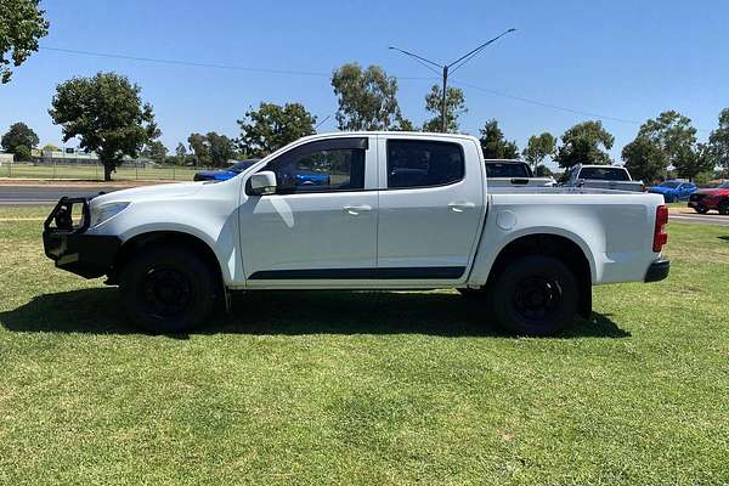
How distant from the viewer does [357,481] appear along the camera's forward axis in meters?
3.24

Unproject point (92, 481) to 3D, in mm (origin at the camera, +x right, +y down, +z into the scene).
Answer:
(-1344, 1182, 3172)

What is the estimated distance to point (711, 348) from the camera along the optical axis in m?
5.70

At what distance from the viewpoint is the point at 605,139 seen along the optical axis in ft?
225

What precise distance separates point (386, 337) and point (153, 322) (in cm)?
207

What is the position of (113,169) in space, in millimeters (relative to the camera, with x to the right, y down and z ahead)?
(-16604, -4865, 42406)

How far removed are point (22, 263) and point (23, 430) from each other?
5.79 metres

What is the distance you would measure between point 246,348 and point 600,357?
117 inches

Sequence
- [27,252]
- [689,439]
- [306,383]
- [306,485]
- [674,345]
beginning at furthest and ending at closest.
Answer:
[27,252] > [674,345] > [306,383] > [689,439] > [306,485]

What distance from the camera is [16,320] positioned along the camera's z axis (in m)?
5.92

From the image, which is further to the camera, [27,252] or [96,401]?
[27,252]

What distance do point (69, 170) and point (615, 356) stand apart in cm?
6891

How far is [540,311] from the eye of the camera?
6.00 m

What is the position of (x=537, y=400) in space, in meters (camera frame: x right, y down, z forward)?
(1.18, 1.07, 4.35)

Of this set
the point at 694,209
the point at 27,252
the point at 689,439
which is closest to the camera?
the point at 689,439

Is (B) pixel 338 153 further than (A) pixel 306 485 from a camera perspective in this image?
Yes

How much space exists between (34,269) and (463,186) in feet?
19.2

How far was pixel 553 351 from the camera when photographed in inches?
216

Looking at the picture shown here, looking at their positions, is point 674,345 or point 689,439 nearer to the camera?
point 689,439

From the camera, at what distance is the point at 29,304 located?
6531 mm

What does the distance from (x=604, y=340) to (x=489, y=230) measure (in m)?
1.48

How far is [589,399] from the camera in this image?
4.40 metres

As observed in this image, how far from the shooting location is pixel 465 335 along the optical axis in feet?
19.4
